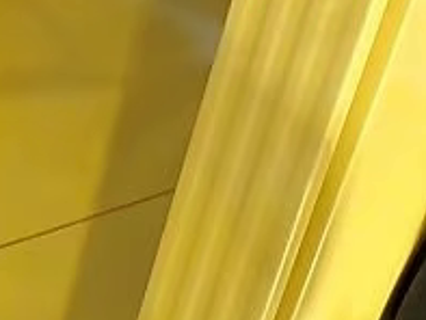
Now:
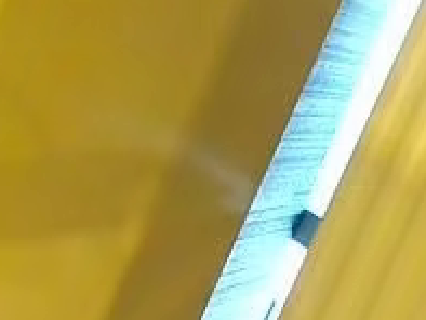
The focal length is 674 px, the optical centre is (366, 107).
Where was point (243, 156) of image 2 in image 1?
[207, 3]
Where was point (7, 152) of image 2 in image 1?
out of view
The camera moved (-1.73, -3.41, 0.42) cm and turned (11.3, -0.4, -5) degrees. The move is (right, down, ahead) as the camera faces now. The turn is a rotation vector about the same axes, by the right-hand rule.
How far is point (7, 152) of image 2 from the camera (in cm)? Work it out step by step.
Match in image 1: out of view, so can't triangulate
Estimated depth ≈ 45.2 cm
